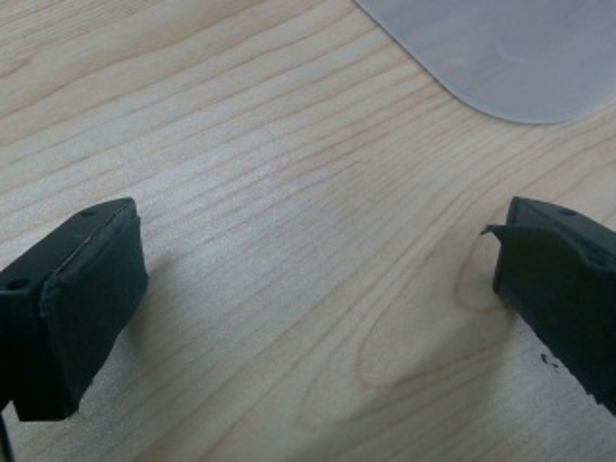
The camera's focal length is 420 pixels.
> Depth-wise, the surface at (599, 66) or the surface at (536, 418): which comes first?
The surface at (536, 418).
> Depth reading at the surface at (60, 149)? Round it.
11 centimeters.
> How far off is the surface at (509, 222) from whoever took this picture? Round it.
9 centimeters.
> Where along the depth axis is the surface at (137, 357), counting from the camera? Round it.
9 centimeters.
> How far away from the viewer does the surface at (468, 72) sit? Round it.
13 centimeters.
